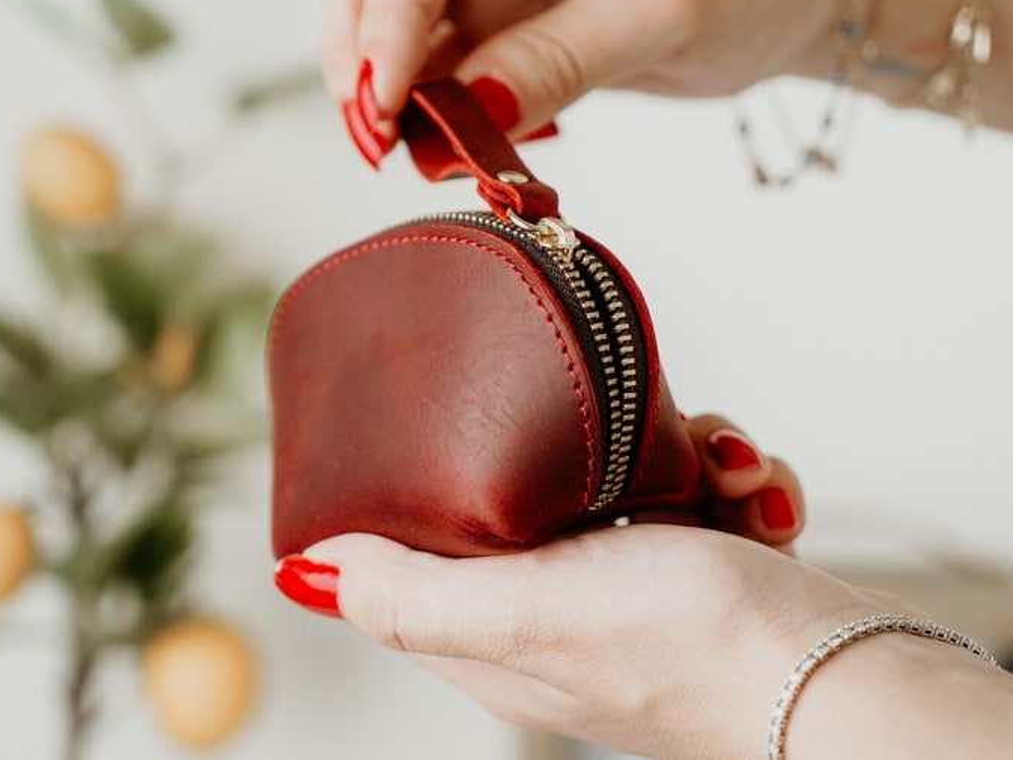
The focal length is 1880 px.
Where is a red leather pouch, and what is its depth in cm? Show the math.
Pixel: (467, 369)
Edge pixels: (440, 550), (480, 107)
Size in pixels = √((480 − 440)² + (550 − 107)²) = 445 px
Actual size ≈ 10.6 cm
Depth = focal length × actual size ÷ size in pixels = 1880 × 10.6 ÷ 445 = 44.8 cm
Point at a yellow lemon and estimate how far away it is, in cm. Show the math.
Pixel: (199, 680)
Edge pixels: (190, 617), (209, 747)
Size in pixels = √((209 − 190)² + (747 − 617)²) = 131 px
Actual size ≈ 6.3 cm
Depth = focal length × actual size ÷ size in pixels = 1880 × 6.3 ÷ 131 = 90.4 cm
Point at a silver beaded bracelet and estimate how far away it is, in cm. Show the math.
Pixel: (845, 641)
Edge pixels: (775, 702), (935, 623)
Size in pixels = √((935 − 775)² + (702 − 623)²) = 178 px
Actual size ≈ 3.9 cm
Depth = focal length × actual size ÷ size in pixels = 1880 × 3.9 ÷ 178 = 41.2 cm
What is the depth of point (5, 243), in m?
1.016
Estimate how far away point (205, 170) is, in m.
1.058
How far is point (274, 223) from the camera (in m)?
1.070
